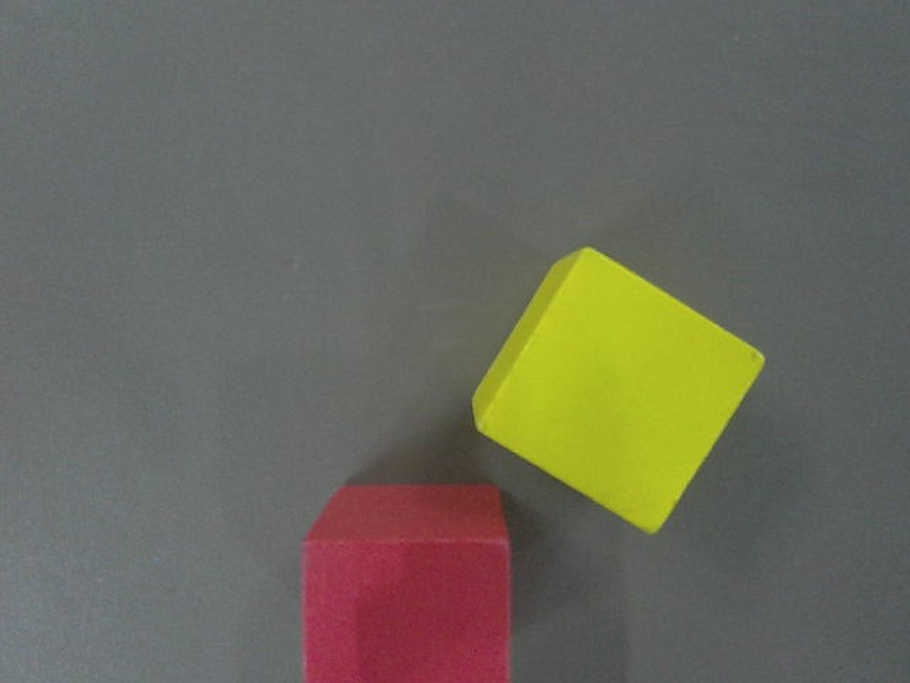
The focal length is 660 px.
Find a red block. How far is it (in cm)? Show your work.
Pixel: (405, 562)
Opposite edges: (304, 584), (509, 584)
Size in pixels = 509 - 304 = 205 px
True size ≈ 4.8 cm
Depth = focal length * true size / size in pixels = 660 * 4.8 / 205 = 15.5 cm
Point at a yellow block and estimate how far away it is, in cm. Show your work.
Pixel: (614, 387)
Opposite edges: (558, 478), (670, 296)
Size in pixels = sqrt((670 - 558)^2 + (478 - 296)^2) = 214 px
True size ≈ 4.9 cm
Depth = focal length * true size / size in pixels = 660 * 4.9 / 214 = 15.1 cm
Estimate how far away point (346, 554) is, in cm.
15.5
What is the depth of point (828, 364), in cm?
20.4
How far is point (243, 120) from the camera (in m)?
0.200
